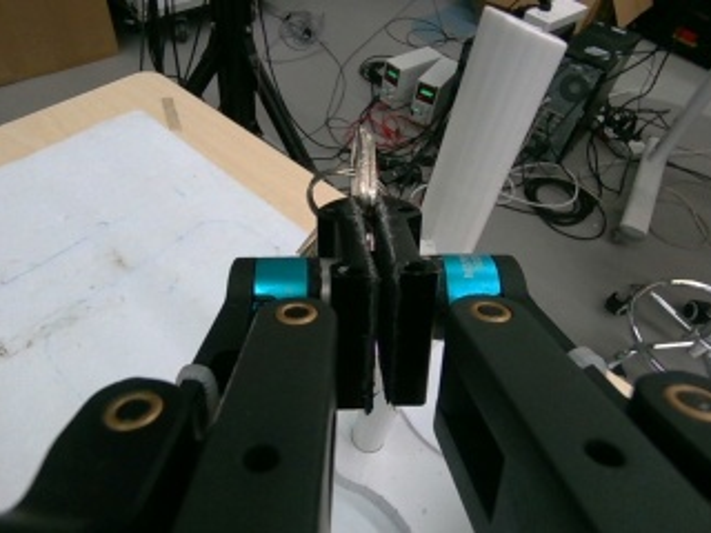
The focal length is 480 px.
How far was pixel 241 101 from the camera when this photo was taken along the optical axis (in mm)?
1320

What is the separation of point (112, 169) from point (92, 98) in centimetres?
15.4

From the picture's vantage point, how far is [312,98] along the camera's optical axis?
1.781 meters

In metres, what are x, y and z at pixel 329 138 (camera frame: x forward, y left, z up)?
(1.643, 0.090, 0.435)

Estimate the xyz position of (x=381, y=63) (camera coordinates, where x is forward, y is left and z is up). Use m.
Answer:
(1.922, -0.098, 0.808)

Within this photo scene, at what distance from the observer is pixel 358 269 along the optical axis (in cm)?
8.8

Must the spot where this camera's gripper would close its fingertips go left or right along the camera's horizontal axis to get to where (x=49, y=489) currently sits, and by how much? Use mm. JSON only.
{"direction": "left", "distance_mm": 32}

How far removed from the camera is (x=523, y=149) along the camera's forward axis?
1606 millimetres

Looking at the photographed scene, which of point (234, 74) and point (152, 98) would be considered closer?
point (152, 98)

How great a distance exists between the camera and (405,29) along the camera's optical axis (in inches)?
86.44

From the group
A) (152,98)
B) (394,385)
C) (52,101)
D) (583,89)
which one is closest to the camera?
(394,385)

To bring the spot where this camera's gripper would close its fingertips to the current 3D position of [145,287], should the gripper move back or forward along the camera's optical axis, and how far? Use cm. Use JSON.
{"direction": "forward", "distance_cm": 24.4}

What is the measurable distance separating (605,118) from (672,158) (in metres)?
0.265

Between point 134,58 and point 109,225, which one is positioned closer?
point 109,225

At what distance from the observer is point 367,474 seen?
27.9 centimetres

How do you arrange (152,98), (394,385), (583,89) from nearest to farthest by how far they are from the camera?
(394,385), (152,98), (583,89)

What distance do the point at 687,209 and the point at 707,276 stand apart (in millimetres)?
278

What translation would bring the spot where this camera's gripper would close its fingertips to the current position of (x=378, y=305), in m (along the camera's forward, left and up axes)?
(-0.023, -0.002, -0.001)

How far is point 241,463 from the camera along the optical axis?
49mm

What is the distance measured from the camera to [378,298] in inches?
3.54

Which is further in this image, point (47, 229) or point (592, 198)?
point (592, 198)

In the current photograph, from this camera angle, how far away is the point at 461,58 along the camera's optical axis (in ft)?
4.563

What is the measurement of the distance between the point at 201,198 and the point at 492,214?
116.8cm

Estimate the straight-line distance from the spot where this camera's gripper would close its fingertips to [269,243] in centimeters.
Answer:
29.7

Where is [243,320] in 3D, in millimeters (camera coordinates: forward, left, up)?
(85, 20, -10)

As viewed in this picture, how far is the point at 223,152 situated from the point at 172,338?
0.758 feet

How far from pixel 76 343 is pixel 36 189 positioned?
0.174m
